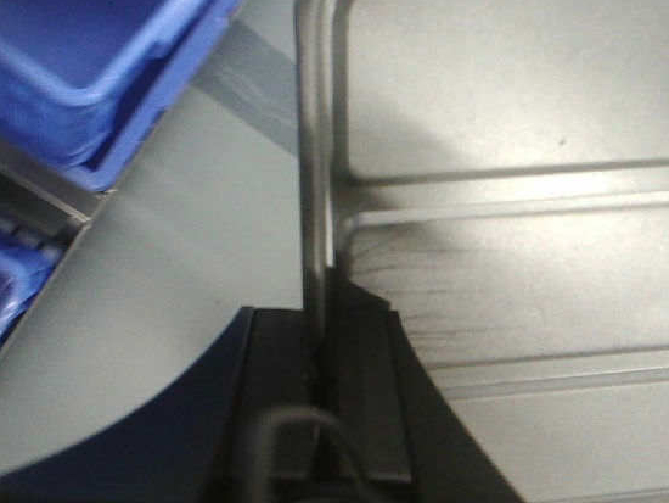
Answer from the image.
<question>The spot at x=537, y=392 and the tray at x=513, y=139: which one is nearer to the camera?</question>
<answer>From the camera's viewpoint, the closer of the spot at x=537, y=392 and the tray at x=513, y=139 is the tray at x=513, y=139.</answer>
